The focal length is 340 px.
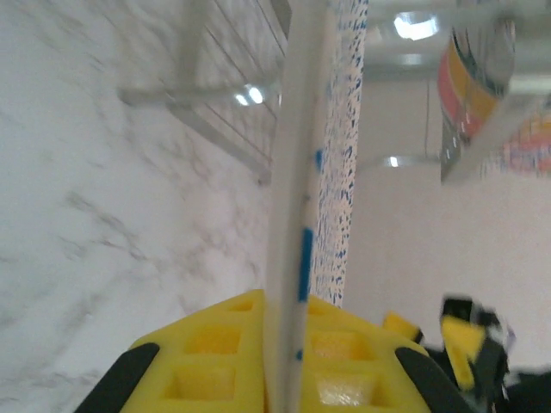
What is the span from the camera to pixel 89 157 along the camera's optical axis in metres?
0.30

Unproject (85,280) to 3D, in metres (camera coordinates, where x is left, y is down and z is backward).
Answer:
(0.173, 0.069, -0.306)

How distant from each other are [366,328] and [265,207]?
66.2 centimetres

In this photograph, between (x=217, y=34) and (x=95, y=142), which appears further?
(x=217, y=34)

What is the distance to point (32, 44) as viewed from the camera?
0.24 metres

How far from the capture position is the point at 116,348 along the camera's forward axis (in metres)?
0.35

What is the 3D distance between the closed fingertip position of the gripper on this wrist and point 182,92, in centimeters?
26.2

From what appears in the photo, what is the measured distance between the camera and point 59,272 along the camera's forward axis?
280 mm

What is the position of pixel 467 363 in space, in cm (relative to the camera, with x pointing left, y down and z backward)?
(-18.7, 15.3, -32.2)

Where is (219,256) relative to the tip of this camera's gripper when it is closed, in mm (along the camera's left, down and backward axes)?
(91, 54, -452)

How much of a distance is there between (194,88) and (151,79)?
0.303 feet

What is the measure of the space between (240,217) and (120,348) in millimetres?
308

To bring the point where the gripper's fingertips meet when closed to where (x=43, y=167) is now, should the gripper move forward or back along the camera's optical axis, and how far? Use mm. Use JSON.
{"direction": "forward", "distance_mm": 164}

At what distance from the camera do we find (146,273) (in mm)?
384

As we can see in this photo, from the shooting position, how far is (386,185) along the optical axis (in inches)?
31.37

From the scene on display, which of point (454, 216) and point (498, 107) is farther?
point (454, 216)

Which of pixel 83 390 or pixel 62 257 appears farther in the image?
pixel 83 390

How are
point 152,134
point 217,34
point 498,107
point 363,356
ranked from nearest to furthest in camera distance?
point 363,356, point 498,107, point 152,134, point 217,34

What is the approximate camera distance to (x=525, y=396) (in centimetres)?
37.2

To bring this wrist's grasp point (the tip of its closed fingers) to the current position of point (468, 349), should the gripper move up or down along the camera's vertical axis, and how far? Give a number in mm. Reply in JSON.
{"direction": "down", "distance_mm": 111}

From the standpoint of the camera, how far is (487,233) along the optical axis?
716mm

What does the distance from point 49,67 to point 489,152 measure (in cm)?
43.9

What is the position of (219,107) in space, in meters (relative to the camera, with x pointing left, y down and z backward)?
(0.082, -0.147, -0.509)

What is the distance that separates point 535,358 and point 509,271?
0.17 m

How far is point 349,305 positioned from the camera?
0.79m

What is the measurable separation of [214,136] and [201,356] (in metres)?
0.35

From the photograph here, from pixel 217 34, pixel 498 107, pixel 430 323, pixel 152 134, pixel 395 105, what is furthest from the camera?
pixel 395 105
